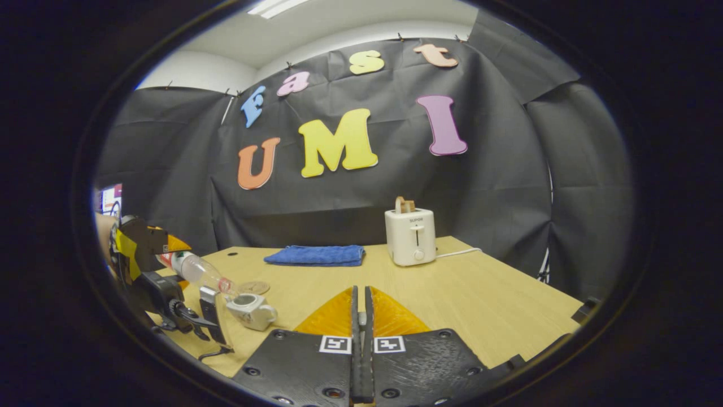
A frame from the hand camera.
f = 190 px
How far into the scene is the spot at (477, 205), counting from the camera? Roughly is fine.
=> 605 millimetres
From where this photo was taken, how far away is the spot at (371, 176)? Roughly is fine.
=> 718 millimetres
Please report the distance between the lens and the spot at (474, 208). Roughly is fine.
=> 611 millimetres
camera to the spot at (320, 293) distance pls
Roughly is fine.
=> 375 millimetres
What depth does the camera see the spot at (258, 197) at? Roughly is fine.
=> 852 millimetres
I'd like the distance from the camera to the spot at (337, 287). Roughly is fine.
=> 401 millimetres
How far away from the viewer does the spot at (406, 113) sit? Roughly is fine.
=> 655 millimetres
